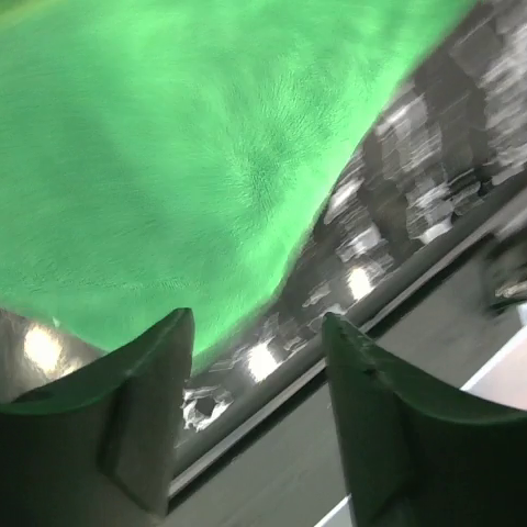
[request] Is the target, the green microfibre towel at <125, 161>, left or right of where the fingers are?
[reply] Left
[request] In the approach direction, what's the distance between the fingertips and the green microfibre towel at <125, 161>? Give it in inches.
[reply] 3.8 inches
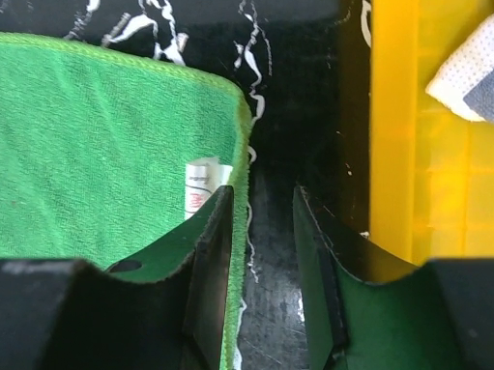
[request] Is the target, the green microfibre towel at <76, 136>, left or right of where the fingers are?
[reply] Left
[request] In the approach direction, what's the distance between the fingertips and the yellow bin at <461, 187>? Give it in inches.
[reply] 0.4 inches
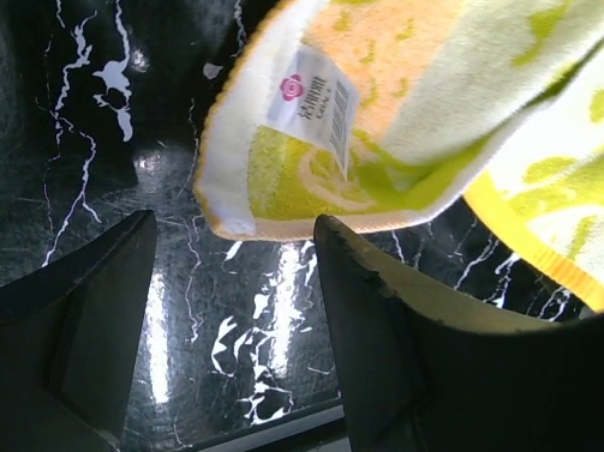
[request] Is the target, the towel at <440, 65>, left or right of where the fingers are?
[reply] Right
[request] In the approach direction, what's the distance between the fingertips and the white label at <315, 103>? Give it in inches.
[reply] 1.5 inches
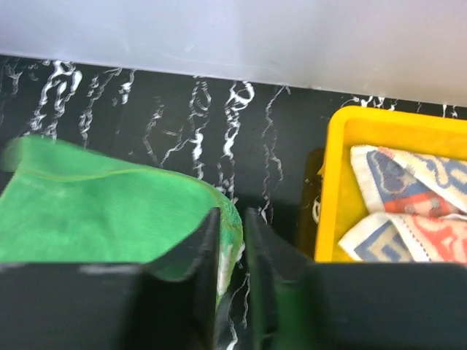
[request] Is the target, the yellow bin at <354, 125>, left or right of where the fingers are?
[reply] Right
[request] In the approach direction, what's the distance between the fingertips and the yellow bin at <354, 125>? Give it in inches.
[reply] 4.5 inches
